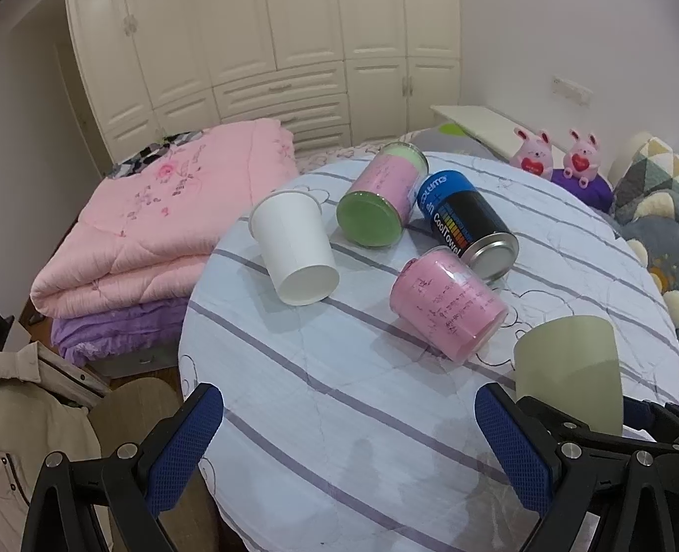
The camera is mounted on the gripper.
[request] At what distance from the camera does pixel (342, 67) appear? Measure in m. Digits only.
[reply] 1.528
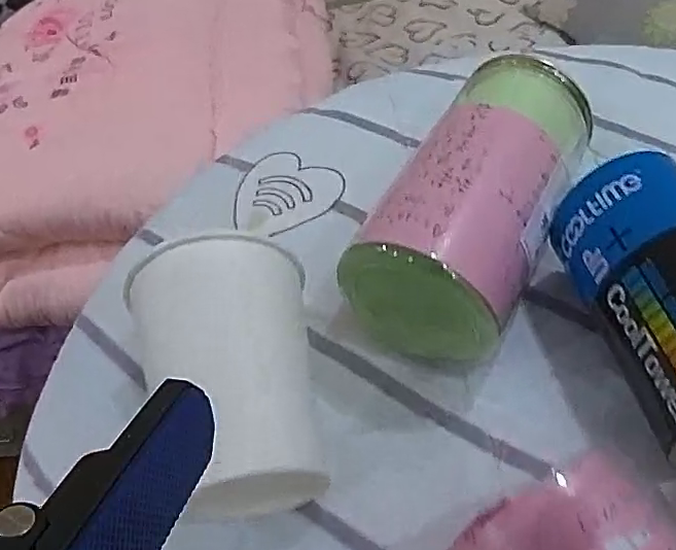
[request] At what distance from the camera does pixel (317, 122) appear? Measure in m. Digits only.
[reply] 0.372
